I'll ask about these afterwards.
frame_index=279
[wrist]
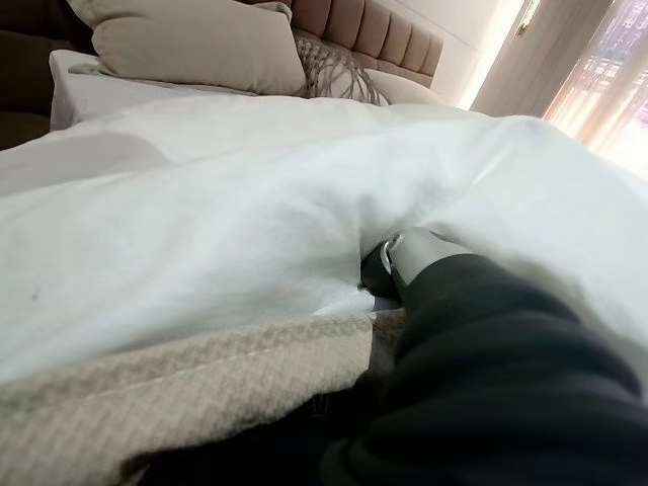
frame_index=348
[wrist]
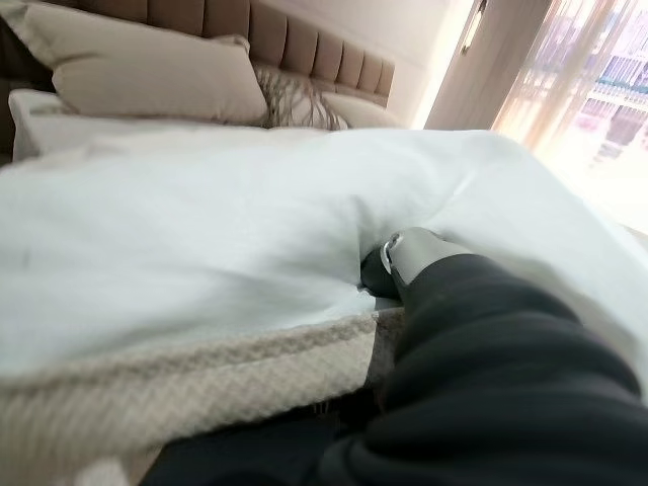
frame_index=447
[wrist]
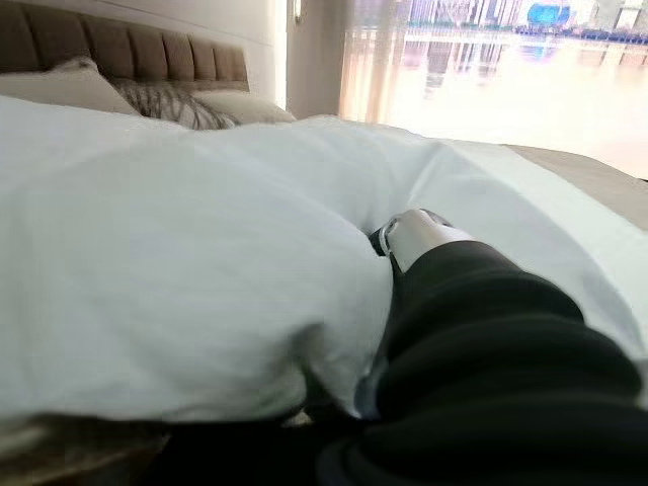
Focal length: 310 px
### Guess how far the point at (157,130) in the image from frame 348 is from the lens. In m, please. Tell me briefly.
Roughly 0.7 meters from the viewpoint.

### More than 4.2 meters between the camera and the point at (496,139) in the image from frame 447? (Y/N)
N.

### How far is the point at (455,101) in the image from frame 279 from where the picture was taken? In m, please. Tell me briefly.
Roughly 2.4 meters.

